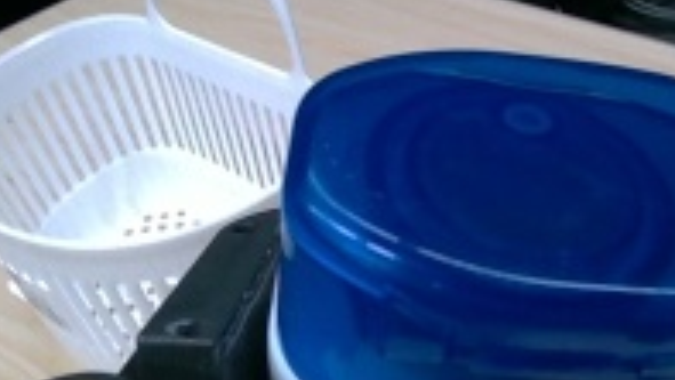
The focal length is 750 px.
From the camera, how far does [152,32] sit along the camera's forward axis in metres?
0.34

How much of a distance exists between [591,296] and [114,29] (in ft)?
1.04

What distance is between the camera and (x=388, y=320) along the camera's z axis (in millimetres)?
63

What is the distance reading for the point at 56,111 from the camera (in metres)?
0.35

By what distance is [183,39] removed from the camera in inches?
12.92

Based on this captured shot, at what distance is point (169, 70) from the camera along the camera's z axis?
0.35m

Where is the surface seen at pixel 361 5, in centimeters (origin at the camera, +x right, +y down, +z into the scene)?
(1.9, -13.2, 53.8)

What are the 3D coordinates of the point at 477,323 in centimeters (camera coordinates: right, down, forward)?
(1.2, 1.1, 6.0)

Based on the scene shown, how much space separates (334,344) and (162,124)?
0.32m

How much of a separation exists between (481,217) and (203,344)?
0.03m

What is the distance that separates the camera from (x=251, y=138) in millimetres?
333

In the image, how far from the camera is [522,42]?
1.563 ft

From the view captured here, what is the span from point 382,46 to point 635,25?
4.549ft

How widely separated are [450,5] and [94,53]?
266 mm

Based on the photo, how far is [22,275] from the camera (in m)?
0.26

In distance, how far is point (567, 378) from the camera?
60mm

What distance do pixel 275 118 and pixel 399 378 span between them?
25.0cm

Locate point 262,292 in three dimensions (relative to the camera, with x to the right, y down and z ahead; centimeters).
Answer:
(-0.8, 1.1, 8.2)
